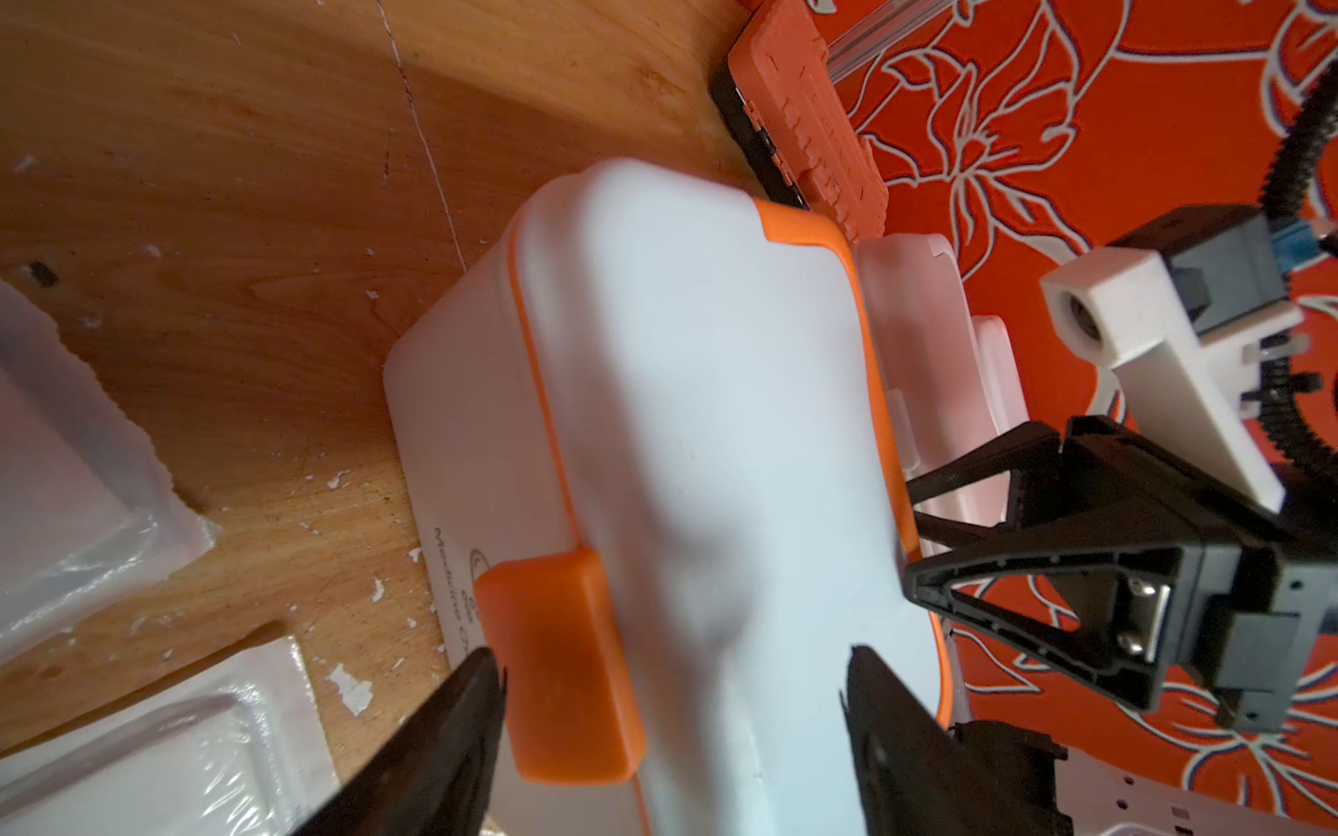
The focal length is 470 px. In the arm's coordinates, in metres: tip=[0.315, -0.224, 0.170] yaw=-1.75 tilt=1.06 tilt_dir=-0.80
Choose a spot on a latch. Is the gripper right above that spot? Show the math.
Latch: at (561, 667)
Going straight down, the gripper lands at: (650, 664)
Gap right in the image ~ -0.011 m
Gap up in the image ~ -0.001 m
Image right, in the arm's axes = (cos(yaw), sin(yaw)) = (cos(-1.75), sin(-1.75)) = (-0.178, -0.984)
Image up, in the arm's axes = (-sin(yaw), cos(yaw)) = (0.984, -0.178)
Move = gap right * image right + gap up * image up = -0.011 * (-0.178, -0.984) + (-0.001) * (0.984, -0.178) = (0.001, 0.011) m
Target = tip + move = (0.315, -0.224) + (0.001, 0.011) = (0.316, -0.213) m
Distance to move = sqrt(0.001**2 + 0.011**2) = 0.011 m
Lined up (within 0.02 m)? 0.011 < 0.02, so yes
